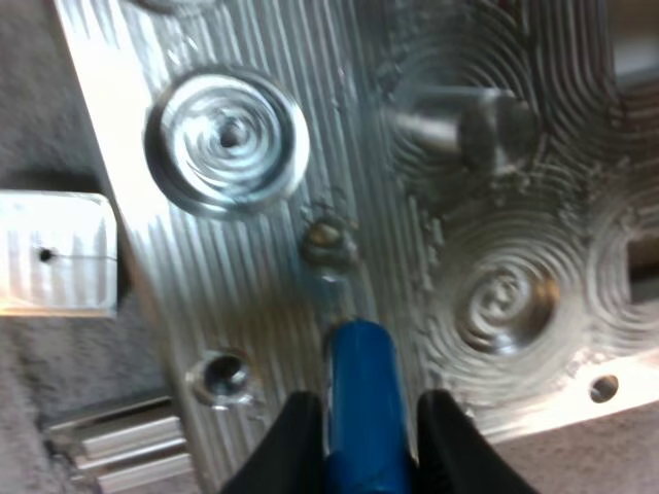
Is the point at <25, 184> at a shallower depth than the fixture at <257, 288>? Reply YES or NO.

NO

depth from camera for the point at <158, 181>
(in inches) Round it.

6 inches

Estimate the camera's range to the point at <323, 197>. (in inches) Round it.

7 inches

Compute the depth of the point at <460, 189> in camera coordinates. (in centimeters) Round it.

17 centimeters

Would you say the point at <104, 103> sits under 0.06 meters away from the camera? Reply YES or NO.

NO

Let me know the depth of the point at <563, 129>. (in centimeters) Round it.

17 centimeters

